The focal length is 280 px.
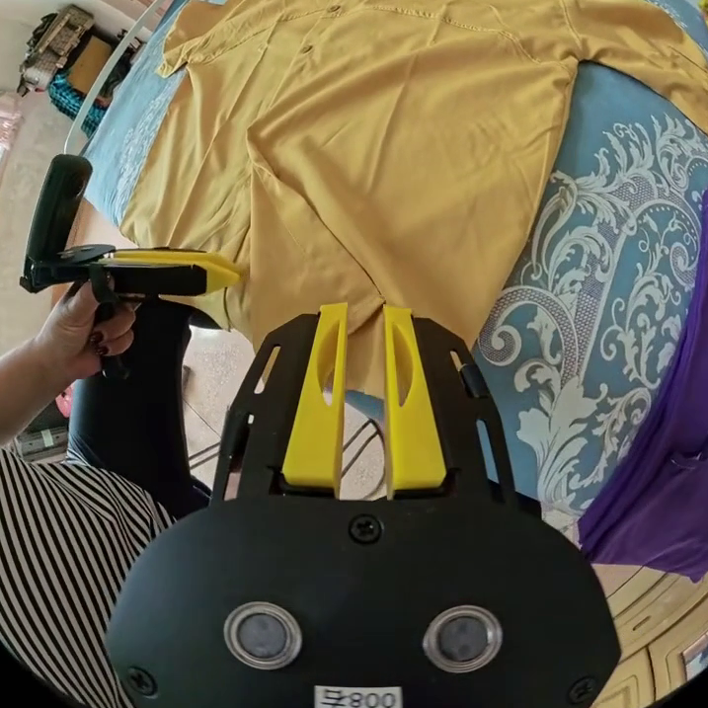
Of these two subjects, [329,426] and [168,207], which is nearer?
[329,426]

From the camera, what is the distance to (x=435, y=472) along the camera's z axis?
2.51 inches

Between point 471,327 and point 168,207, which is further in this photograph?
point 168,207

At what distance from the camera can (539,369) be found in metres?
0.213

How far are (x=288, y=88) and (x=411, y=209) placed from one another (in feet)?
0.889

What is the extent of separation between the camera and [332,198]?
0.836 feet

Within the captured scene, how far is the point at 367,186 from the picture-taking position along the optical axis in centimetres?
24.1

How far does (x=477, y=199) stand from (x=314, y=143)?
19.6 centimetres

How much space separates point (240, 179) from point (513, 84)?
35.4 centimetres

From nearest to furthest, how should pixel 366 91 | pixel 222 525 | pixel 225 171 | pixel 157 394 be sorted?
pixel 222 525 → pixel 366 91 → pixel 225 171 → pixel 157 394

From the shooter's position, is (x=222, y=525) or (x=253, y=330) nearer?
(x=222, y=525)

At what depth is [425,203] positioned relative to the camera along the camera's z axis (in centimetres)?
22.6

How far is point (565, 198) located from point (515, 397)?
19.4cm

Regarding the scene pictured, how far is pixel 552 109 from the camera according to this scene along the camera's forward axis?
0.159m

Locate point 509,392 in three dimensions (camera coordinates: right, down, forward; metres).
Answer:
(0.138, 0.038, 0.225)

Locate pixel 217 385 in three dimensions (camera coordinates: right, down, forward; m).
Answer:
(-0.626, 0.157, 1.198)

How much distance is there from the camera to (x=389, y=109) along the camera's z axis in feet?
0.723

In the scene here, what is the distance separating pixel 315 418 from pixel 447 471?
0.037 meters

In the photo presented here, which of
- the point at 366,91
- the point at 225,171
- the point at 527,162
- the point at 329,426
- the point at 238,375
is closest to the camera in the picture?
the point at 329,426

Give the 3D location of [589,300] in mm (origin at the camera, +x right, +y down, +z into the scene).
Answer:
(211, -41, 191)

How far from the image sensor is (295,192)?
0.269 meters

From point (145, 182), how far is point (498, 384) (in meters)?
0.647

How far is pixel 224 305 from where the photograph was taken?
0.323 m
